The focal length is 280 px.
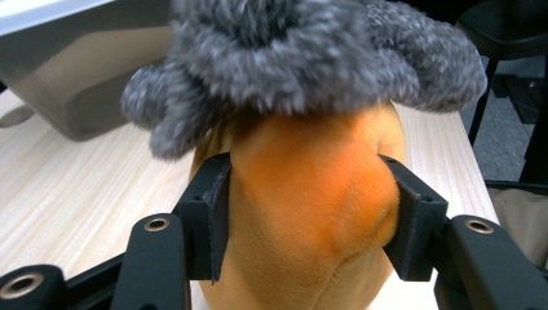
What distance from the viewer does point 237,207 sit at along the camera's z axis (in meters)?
0.087

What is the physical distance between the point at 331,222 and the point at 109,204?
227 mm

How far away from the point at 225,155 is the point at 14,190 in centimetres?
29.3

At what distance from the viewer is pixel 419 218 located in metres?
0.071

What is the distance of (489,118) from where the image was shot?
1.070 metres

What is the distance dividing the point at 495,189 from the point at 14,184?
1.691 ft

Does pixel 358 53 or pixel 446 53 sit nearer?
pixel 358 53

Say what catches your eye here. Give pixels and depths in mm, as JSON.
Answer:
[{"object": "grey fleece cover", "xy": [304, 63], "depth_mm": 67}, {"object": "orange plush toy", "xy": [310, 207], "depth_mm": 77}]

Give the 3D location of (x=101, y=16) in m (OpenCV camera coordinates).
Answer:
(-0.147, -0.119, 0.238)

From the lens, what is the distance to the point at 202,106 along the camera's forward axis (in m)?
0.091

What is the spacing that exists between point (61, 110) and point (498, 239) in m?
0.339

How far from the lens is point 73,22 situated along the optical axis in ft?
0.754

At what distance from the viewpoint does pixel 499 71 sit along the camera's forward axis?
4.008ft

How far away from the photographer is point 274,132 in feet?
0.277

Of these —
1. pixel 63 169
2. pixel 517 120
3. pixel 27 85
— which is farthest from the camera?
pixel 517 120

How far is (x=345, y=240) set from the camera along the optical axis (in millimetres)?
74

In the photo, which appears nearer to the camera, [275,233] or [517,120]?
[275,233]

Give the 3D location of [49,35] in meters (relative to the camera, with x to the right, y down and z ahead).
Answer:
(-0.183, -0.098, 0.228)
